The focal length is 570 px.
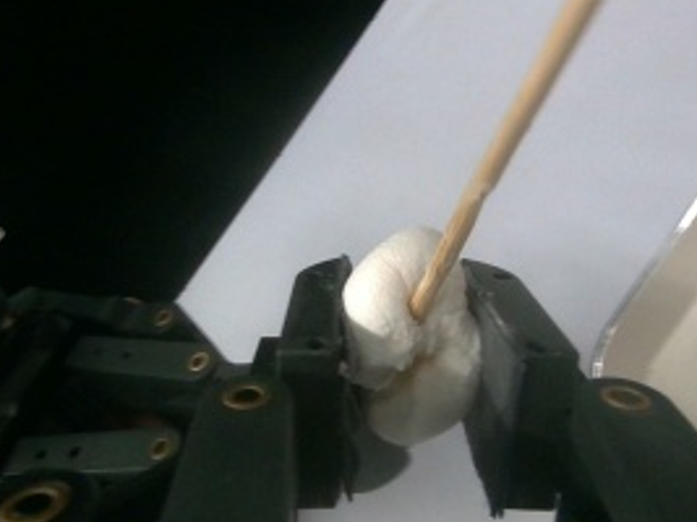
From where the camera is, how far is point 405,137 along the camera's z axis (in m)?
0.326

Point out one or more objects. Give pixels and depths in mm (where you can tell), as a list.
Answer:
- marshmallow (408, 332): 92 mm
- skewer (505, 129)

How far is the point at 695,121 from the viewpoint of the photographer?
0.661ft

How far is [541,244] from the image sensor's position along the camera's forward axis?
0.734 feet

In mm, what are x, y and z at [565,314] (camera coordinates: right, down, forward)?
(77, 19, 202)

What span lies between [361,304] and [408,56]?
30.9 centimetres

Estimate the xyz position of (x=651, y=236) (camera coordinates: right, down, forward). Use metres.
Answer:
(0.103, -0.008, 0.193)

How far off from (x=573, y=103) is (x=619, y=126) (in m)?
0.029

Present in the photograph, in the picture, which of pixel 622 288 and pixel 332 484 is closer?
pixel 332 484

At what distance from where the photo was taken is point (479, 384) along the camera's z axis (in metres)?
0.095

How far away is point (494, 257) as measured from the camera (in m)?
0.238

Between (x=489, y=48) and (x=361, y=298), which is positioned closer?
(x=361, y=298)

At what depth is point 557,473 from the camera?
0.264 ft

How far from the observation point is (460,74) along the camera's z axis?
1.039ft

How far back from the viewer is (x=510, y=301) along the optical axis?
0.092 meters

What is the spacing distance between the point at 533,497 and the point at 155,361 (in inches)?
3.69

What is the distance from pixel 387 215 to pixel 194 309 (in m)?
0.186

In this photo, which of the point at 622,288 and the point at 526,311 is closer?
the point at 526,311
